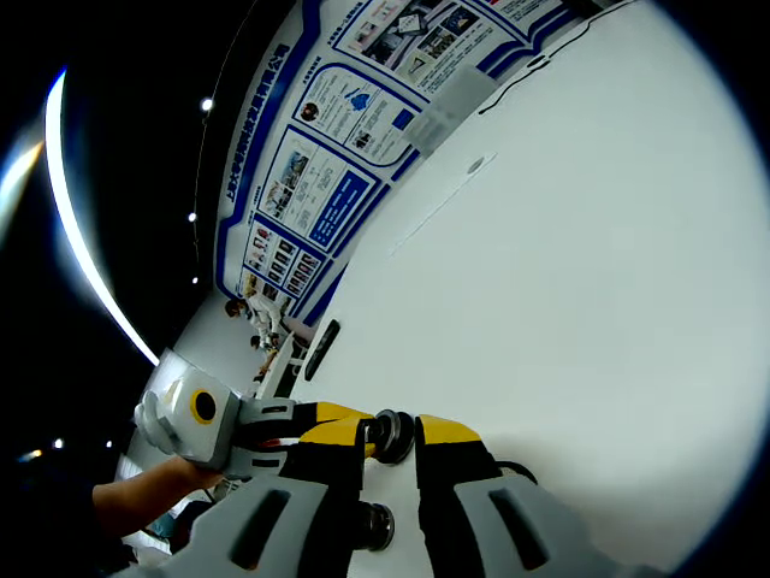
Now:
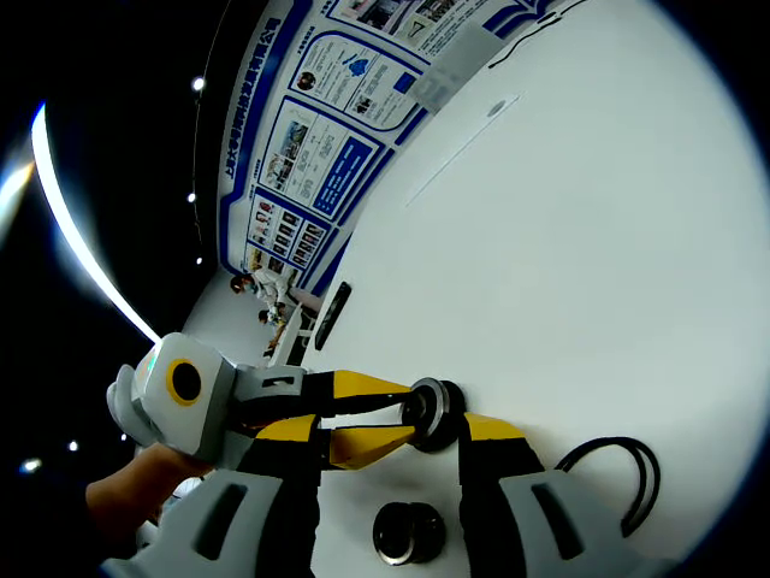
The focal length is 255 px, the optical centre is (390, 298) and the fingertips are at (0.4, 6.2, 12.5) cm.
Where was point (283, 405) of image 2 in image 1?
[278, 427]
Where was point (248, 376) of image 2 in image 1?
[250, 405]
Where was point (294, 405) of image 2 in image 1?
[286, 427]
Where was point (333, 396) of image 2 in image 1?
[316, 421]
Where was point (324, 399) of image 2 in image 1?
[313, 420]
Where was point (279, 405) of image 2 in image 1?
[275, 426]
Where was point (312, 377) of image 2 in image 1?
[300, 406]
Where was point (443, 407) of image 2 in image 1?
[395, 431]
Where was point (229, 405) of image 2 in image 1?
[235, 426]
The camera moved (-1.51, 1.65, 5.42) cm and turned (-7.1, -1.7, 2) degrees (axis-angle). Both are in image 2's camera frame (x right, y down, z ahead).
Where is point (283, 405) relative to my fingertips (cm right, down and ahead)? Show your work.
Same point in image 1: (278, 427)
Lens distortion: too large to triangulate
Depth by eye ~ 14.7 cm
Right of the camera ~ -7.0 cm
Down from the camera ~ 7.0 cm
From the fingertips = (right, down, depth) - fingertips = (-7.0, 7.0, 14.7) - (0.4, 6.2, 12.5) = (-7.4, 0.8, 2.2) cm
Would closing now pinch that exact spot? no
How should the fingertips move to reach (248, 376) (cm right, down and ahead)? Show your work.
Same point in image 1: (250, 405)
Lens distortion: too large to triangulate
Depth by eye ~ 16.2 cm
Right of the camera ~ -10.5 cm
Down from the camera ~ 5.8 cm
From the fingertips = (right, down, depth) - fingertips = (-10.5, 5.8, 16.2) - (0.4, 6.2, 12.5) = (-10.9, -0.4, 3.7) cm
Would closing now pinch that exact spot? no
